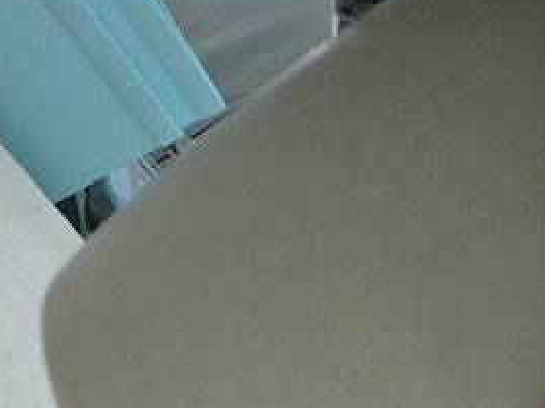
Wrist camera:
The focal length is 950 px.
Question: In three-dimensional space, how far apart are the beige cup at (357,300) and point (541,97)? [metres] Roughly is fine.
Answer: around 0.03 metres

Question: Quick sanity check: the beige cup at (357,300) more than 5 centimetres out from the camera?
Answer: yes

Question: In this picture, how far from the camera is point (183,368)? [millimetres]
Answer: around 118 millimetres

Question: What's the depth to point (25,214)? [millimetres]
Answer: around 508 millimetres

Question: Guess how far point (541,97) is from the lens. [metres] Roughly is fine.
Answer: around 0.10 metres

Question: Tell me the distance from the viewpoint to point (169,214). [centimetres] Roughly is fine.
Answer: around 12 centimetres

